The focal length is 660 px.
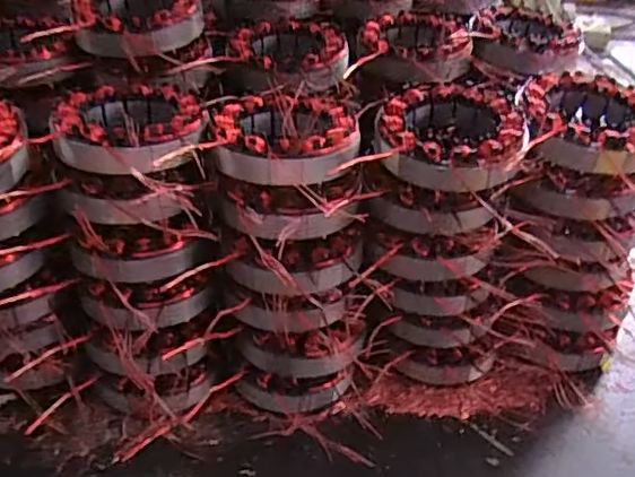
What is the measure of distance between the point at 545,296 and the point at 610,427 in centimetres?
9.6

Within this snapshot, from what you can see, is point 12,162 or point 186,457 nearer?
point 12,162

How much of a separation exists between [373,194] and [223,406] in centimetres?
17.7

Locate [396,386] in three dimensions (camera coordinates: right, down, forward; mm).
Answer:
(55, 104, 465)

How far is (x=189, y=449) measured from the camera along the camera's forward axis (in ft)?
1.357

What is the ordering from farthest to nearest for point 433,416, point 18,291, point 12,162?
point 433,416, point 18,291, point 12,162

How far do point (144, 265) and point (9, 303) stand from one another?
0.272 ft

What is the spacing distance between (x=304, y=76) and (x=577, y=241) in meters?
0.210

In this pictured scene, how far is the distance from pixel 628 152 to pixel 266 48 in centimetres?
26.4

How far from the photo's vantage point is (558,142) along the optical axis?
38.9 centimetres

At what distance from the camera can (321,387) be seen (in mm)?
425

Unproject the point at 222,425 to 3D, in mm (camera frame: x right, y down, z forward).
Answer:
(-62, 122, 429)

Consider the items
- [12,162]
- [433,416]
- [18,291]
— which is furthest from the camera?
[433,416]

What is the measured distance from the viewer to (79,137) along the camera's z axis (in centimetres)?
35.0

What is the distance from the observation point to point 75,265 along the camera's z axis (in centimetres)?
39.2

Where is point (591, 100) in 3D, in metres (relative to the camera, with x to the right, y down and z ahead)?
(0.179, -0.090, 0.431)

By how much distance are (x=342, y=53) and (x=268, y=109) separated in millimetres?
97

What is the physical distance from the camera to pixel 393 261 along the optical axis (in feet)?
1.316

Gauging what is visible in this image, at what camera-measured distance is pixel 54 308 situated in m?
0.419

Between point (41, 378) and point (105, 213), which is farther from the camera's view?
point (41, 378)

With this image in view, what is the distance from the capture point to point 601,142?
14.83 inches

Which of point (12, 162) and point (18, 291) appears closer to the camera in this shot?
point (12, 162)

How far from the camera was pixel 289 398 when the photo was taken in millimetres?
417
